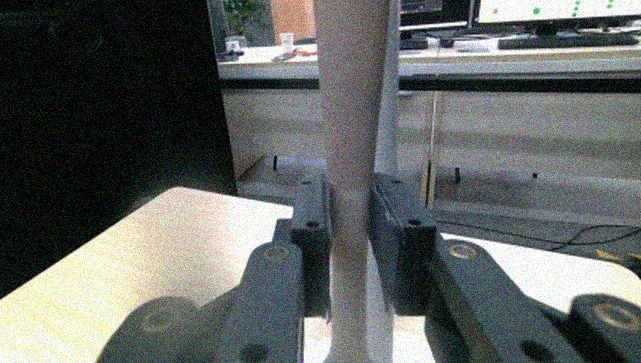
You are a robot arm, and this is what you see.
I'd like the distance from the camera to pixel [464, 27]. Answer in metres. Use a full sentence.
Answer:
From the viewpoint of this photo, pixel [464, 27] is 1.63 m away.
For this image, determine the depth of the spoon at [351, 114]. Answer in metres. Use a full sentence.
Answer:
The estimated depth of the spoon at [351, 114] from the camera is 0.09 m.
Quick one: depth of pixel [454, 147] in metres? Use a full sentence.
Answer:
From the look of it, pixel [454, 147] is 1.55 m from the camera.
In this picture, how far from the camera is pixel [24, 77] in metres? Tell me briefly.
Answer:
The distance from the camera to pixel [24, 77] is 1.10 m.
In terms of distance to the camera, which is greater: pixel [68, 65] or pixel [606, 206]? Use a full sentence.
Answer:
Ranking pixel [68, 65] and pixel [606, 206] by depth, the farther comes out as pixel [606, 206].
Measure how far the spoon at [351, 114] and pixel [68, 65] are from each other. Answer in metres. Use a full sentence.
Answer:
Going straight from the spoon at [351, 114] to pixel [68, 65] covers 1.52 m.
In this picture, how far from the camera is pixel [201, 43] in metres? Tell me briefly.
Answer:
Measured from the camera, pixel [201, 43] is 1.35 m away.
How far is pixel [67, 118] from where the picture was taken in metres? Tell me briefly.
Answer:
The camera sees pixel [67, 118] at a depth of 1.22 m.
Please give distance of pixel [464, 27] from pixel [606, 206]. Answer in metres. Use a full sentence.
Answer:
A straight line from pixel [464, 27] to pixel [606, 206] would be 1.13 m long.
